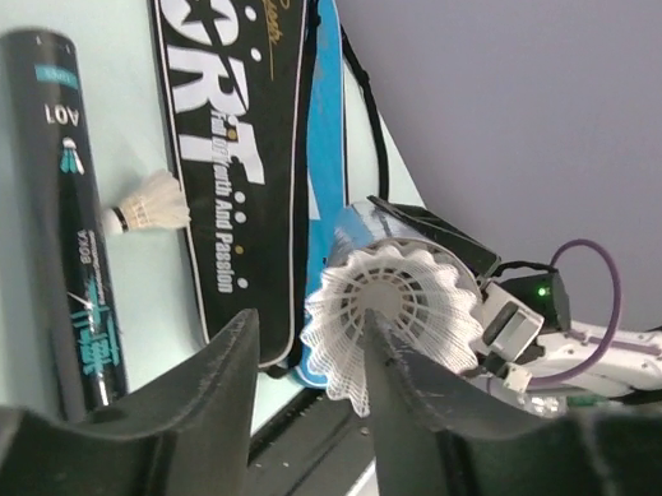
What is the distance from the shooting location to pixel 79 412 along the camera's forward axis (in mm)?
377

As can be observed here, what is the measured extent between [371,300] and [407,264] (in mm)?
21

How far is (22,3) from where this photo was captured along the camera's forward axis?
0.493 m

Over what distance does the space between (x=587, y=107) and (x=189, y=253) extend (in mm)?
612

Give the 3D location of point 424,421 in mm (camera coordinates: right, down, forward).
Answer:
(13, 25, 71)

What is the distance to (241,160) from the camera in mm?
604

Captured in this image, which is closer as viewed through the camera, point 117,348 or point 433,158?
point 117,348

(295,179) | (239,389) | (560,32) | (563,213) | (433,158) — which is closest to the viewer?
(239,389)

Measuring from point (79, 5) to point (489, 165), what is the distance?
65.0 cm

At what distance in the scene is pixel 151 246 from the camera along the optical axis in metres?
0.517

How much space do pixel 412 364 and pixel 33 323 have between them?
16.47 inches

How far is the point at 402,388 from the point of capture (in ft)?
0.289

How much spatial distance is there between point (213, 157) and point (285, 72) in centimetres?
19.7

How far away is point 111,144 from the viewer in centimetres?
51.8

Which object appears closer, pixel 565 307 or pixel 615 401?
pixel 565 307

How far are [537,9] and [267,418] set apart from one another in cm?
68.1

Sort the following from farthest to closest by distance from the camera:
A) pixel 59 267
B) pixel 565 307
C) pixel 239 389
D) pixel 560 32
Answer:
1. pixel 560 32
2. pixel 565 307
3. pixel 59 267
4. pixel 239 389

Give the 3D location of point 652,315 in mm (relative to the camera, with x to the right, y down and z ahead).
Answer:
(523, 110, 816)

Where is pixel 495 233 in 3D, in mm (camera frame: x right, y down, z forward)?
(299, -25, 916)

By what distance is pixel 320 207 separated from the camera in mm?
694

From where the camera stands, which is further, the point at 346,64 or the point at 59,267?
the point at 346,64

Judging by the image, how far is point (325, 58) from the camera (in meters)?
0.786

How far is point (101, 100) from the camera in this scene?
0.524 metres
